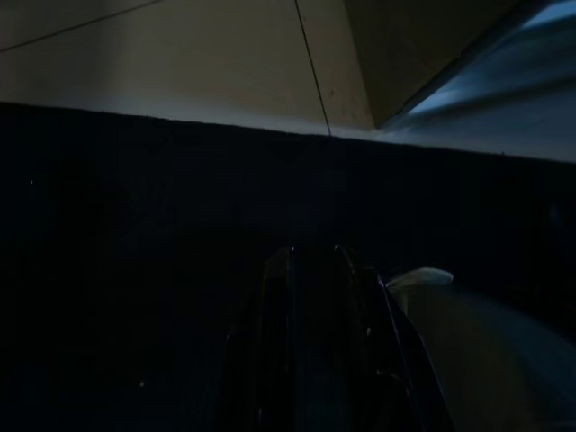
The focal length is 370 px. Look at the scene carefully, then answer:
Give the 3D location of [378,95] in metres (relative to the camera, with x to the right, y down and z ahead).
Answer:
(0.137, -0.184, 0.576)

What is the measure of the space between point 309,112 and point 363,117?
0.324 ft

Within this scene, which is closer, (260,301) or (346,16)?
(260,301)

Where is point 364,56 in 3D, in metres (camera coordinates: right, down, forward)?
(0.122, -0.264, 0.616)

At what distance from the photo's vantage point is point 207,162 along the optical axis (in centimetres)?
67.1

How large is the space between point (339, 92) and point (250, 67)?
17.1cm

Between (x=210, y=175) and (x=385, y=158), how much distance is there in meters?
0.322

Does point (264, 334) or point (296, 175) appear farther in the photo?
point (296, 175)

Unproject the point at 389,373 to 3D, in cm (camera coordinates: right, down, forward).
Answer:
(1.8, 3.0, 6.7)

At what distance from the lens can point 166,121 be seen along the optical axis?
675 mm

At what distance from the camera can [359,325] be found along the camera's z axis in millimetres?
77

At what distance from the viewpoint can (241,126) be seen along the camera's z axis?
67.1 centimetres

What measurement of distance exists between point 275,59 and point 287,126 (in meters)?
0.125

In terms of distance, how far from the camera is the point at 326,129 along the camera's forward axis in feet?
2.184

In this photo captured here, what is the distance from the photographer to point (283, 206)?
0.667m

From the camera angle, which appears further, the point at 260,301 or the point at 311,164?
the point at 311,164

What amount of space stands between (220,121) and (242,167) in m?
0.094

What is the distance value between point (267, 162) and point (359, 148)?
0.169 m

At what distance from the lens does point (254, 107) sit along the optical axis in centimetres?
67.0

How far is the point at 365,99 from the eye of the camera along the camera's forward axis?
660 mm

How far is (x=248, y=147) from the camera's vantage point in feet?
2.196
